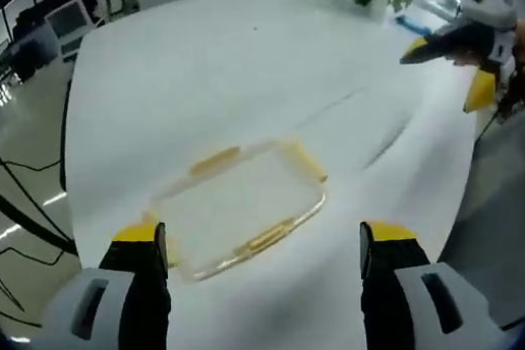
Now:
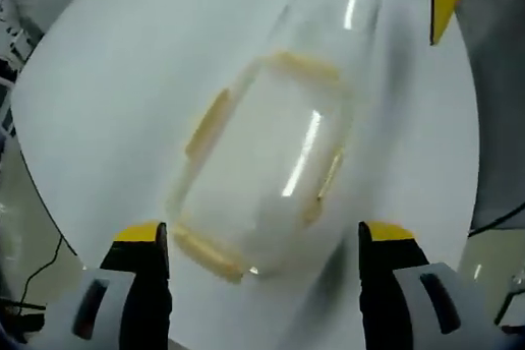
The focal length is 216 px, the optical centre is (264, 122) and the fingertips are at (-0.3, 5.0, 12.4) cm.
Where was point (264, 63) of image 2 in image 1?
[276, 145]
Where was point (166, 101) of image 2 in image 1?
[197, 129]
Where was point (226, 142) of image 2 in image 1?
[218, 181]
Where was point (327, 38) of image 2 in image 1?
[338, 147]
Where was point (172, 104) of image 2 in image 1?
[200, 134]
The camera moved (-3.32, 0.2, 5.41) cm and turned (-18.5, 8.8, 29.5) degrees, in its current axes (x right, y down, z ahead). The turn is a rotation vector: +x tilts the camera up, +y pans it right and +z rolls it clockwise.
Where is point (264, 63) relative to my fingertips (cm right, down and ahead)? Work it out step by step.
Same point in image 1: (276, 145)
Lens distortion: small
With the camera's turn undone = (276, 145) rotated by (18.5, -8.8, -29.5) degrees = (236, 77)
Parallax in x = 236 - 264 = -28 px
Pixels from centre = 236 - 264 = -28 px
Depth = (focal length * move right - pixels from centre * move ahead) / parallax = (216 * (-3.32) - (-28) * 5.41) / (-28) = (-717.12 - (-151.48)) / (-28) = -565.64 / (-28) = 20.2 cm
Right of the camera ~ 0.0 cm
Down from the camera ~ -5.7 cm
From the fingertips = (right, down, depth) - fingertips = (0.0, -5.7, 20.2) - (-0.3, 5.0, 12.4) = (0.3, -10.7, 7.8) cm
Between the fingers? no
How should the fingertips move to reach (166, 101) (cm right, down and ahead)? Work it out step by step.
Same point in image 1: (197, 129)
Lens distortion: too large to triangulate
Depth ~ 20.9 cm
Right of the camera ~ -10.2 cm
Down from the camera ~ -2.2 cm
From the fingertips = (right, down, depth) - fingertips = (-10.2, -2.2, 20.9) - (-0.3, 5.0, 12.4) = (-9.9, -7.2, 8.5) cm
Between the fingers? no
